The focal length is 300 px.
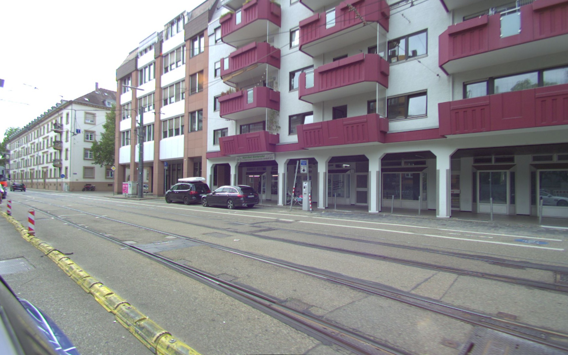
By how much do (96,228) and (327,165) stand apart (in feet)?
39.1

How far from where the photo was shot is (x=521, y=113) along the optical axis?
10.2m

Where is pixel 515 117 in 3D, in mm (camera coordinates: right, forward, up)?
(8288, 10378, 2007)

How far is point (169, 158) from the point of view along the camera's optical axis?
96.1 feet

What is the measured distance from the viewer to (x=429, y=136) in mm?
12943

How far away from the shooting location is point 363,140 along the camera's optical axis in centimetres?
1422

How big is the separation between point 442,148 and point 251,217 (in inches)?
356

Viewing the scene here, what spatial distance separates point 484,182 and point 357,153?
6.49 meters

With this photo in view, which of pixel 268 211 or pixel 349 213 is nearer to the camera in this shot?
pixel 349 213

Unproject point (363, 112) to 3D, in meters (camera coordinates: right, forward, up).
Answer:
(4.41, 15.58, 3.30)

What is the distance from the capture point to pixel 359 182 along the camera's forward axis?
65.2ft

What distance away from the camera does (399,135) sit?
13.8 metres

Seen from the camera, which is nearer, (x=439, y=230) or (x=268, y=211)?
(x=439, y=230)

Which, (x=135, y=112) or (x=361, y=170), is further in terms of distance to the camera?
(x=135, y=112)

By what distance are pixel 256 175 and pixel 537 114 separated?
63.8 ft

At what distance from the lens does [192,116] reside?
27.9 meters

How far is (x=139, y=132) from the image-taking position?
2993 centimetres

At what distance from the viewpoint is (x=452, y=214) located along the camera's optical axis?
13011mm

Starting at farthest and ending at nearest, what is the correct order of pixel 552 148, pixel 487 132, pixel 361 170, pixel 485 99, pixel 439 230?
1. pixel 361 170
2. pixel 552 148
3. pixel 487 132
4. pixel 485 99
5. pixel 439 230

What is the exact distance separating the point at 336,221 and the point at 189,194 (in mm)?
13400

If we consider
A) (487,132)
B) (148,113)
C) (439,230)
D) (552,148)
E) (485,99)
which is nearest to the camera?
(439,230)

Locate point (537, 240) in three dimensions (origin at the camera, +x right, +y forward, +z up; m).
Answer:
(6.76, 7.73, -1.64)

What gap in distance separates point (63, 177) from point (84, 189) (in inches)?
150
